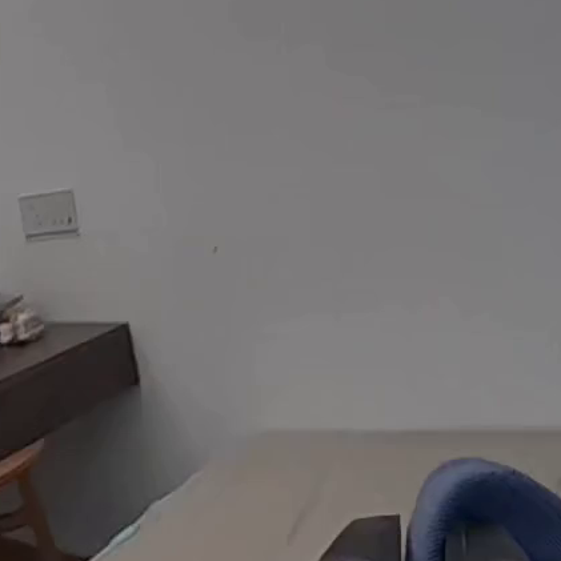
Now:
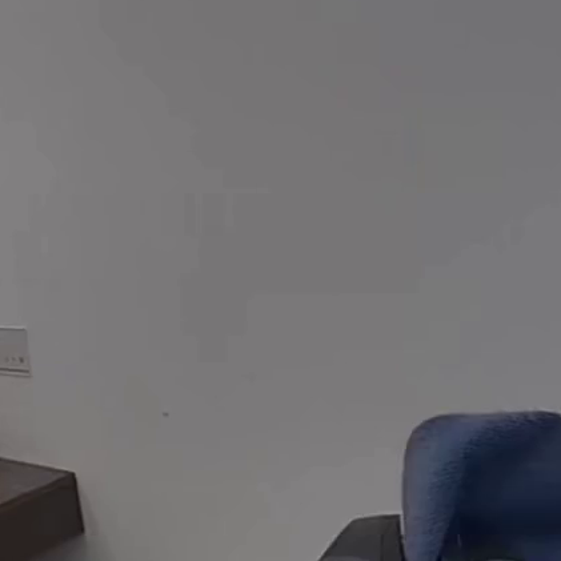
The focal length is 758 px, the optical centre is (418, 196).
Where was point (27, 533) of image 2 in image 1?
[85, 384]
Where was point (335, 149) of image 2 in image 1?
out of view
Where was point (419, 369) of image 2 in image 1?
[453, 170]
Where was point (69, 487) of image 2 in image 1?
[123, 336]
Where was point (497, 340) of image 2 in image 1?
[524, 135]
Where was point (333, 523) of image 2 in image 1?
[381, 331]
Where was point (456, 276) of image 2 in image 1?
[482, 79]
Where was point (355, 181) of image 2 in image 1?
[381, 2]
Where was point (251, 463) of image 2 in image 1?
[299, 282]
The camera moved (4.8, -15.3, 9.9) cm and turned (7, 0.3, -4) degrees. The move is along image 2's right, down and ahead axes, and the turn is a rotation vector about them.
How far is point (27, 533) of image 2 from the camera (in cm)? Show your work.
Match in image 1: (85, 384)
Lens distortion: too large to triangulate
Estimated depth ≈ 122.0 cm
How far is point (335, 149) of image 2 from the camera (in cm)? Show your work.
Match in image 1: out of view, so can't triangulate
Estimated depth ≈ 119.1 cm
